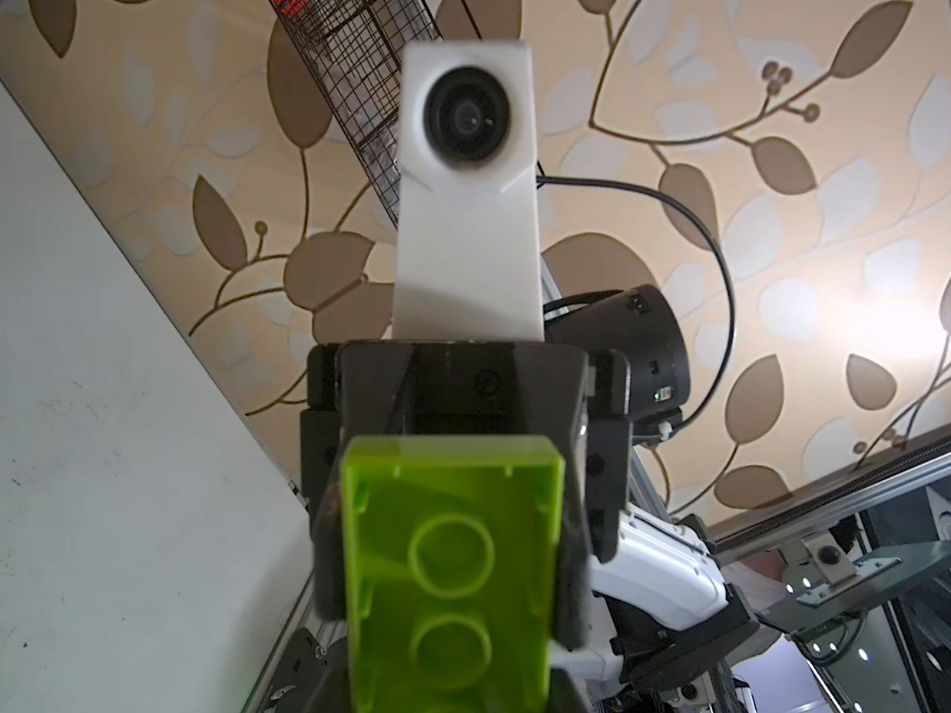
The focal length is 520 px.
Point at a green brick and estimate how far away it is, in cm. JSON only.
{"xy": [453, 505], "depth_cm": 7.6}
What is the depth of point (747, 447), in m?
0.705
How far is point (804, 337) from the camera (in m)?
0.655
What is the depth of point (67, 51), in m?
0.609
